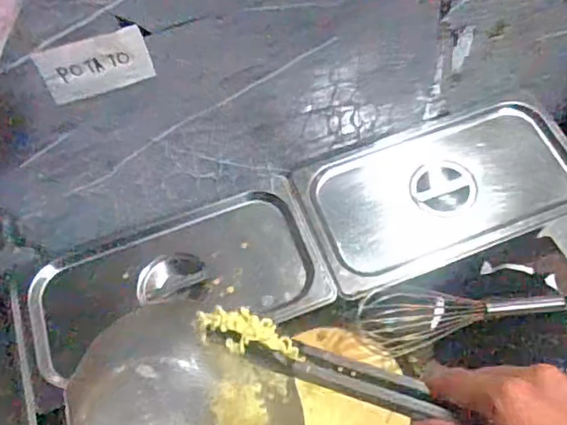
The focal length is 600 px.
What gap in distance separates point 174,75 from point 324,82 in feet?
0.522

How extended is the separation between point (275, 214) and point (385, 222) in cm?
12.9

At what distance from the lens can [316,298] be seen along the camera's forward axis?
0.640 m

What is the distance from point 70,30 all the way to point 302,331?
37.1 cm

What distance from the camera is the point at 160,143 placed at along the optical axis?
0.616 meters

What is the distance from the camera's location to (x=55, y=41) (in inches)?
19.04

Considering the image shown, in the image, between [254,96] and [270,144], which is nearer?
[254,96]

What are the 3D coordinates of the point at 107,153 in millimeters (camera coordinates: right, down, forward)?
(-179, -60, 617)

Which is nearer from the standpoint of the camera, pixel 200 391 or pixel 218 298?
pixel 200 391

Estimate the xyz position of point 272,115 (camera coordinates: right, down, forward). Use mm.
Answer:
(-12, -102, 627)

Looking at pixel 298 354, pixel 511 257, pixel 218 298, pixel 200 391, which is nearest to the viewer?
pixel 298 354

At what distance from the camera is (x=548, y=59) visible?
2.411 feet

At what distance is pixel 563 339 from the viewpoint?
67.1cm

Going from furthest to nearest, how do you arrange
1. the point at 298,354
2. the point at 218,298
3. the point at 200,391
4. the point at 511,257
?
1. the point at 511,257
2. the point at 218,298
3. the point at 200,391
4. the point at 298,354

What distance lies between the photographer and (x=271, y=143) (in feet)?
2.182

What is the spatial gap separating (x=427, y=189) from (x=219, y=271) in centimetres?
25.5

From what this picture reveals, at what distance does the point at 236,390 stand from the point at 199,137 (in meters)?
0.257

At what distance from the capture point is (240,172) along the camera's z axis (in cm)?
69.1

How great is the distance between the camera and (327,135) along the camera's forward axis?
2.270 feet

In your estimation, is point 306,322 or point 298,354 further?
point 306,322

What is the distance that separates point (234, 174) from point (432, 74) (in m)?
0.250

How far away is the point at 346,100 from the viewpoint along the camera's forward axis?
2.145ft

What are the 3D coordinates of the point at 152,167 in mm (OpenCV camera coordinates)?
(-139, -47, 645)
